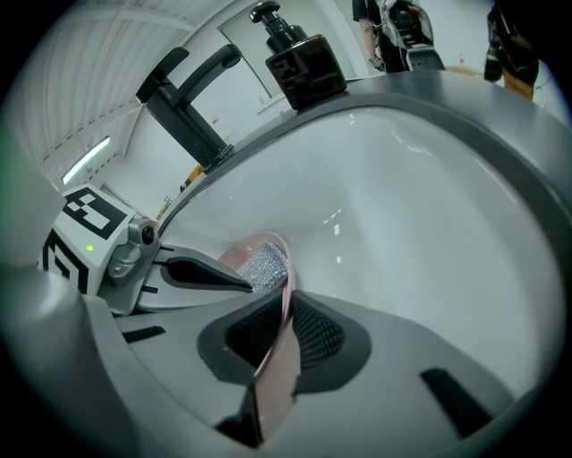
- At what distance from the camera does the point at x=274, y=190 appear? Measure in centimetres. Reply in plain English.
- The z-distance from the camera to the point at x=274, y=190 is 17.1 cm.
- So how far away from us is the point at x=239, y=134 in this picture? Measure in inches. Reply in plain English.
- The range from the camera to the point at x=239, y=134 is 88.5 in.
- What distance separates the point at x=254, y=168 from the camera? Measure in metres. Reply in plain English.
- Seen from the camera, the point at x=254, y=168 lies at a depth of 0.158 m.
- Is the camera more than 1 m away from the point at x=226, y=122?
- Yes.
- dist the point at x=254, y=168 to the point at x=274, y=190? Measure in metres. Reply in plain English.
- The distance of the point at x=254, y=168 from the point at x=274, y=190 is about 0.037 m.
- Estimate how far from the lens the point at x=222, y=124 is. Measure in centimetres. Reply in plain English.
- The point at x=222, y=124 lies at roughly 204.3 cm from the camera.
